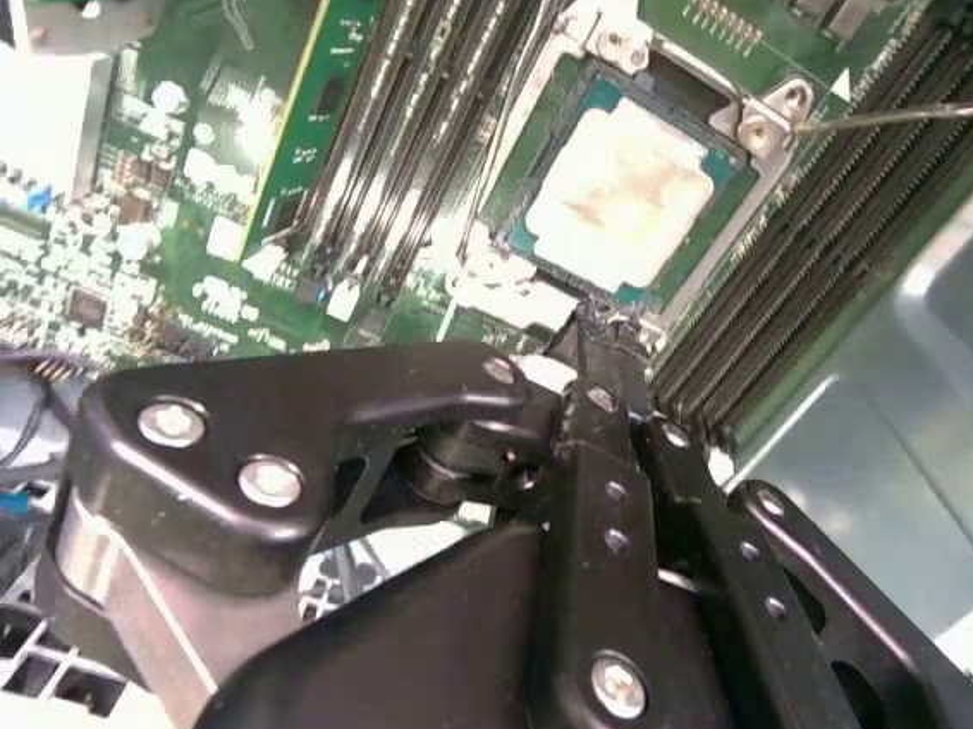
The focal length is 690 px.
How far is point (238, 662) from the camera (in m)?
0.061
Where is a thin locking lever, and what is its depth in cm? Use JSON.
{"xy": [930, 114], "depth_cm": 14.0}
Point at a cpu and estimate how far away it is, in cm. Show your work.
Position in the image: (618, 183)
Edges: (573, 273), (666, 124)
Apparent span = sqrt((666 - 573)^2 + (273 - 124)^2) = 176 px
Real span ≈ 4.8 cm
Depth = focal length * real span / apparent span = 690 * 4.8 / 176 = 18.8 cm
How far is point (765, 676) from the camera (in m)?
0.073
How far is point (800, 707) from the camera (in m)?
0.070
